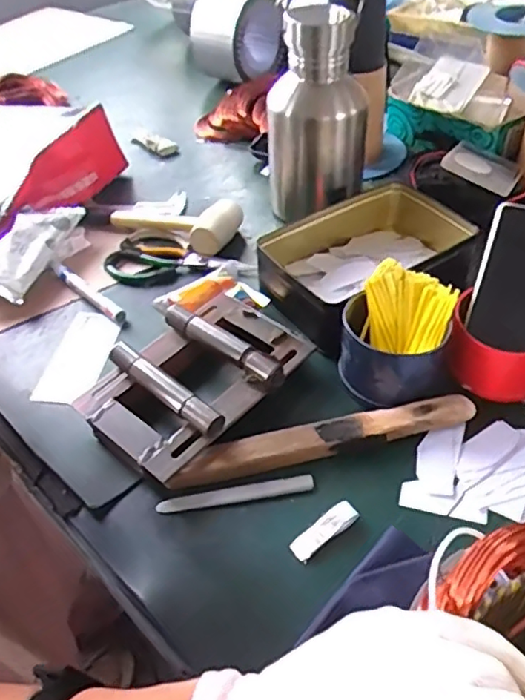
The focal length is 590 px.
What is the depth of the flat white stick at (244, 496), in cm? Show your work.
Endpoints: (155, 508), (313, 481)
Physical size ≈ 13.6 cm
Apparent size = sqrt((313 - 155)^2 + (508 - 481)^2) = 160 px
Distance from the camera = focal length * physical size / apparent size = 590 * 13.6 / 160 = 50.1 cm
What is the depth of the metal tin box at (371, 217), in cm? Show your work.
Endpoints: (276, 308), (454, 212)
Physical size ≈ 23.0 cm
Apparent size = sqrt((454 - 276)^2 + (308 - 212)^2) = 202 px
Distance from the camera = focal length * physical size / apparent size = 590 * 23.0 / 202 = 67.2 cm
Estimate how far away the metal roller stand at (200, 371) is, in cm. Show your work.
Endpoints: (111, 452), (268, 317)
Physical size ≈ 19.8 cm
Apparent size = sqrt((268 - 111)^2 + (452 - 317)^2) = 207 px
Distance from the camera = focal length * physical size / apparent size = 590 * 19.8 / 207 = 56.4 cm
